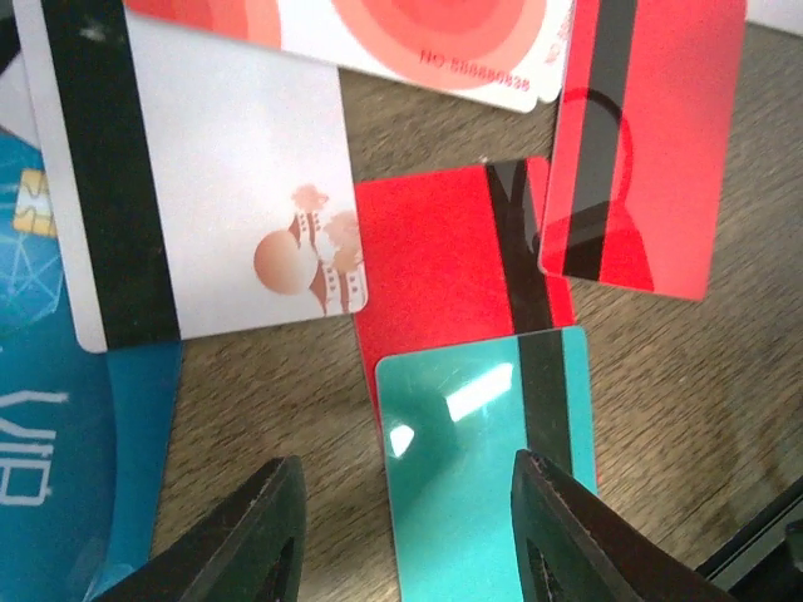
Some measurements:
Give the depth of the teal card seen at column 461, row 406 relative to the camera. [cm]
11.3 cm
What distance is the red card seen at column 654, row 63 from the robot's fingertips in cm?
12.0 cm
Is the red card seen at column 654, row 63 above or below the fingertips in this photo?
Above
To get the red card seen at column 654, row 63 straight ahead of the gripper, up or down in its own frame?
Up
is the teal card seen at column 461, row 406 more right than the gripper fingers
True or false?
True
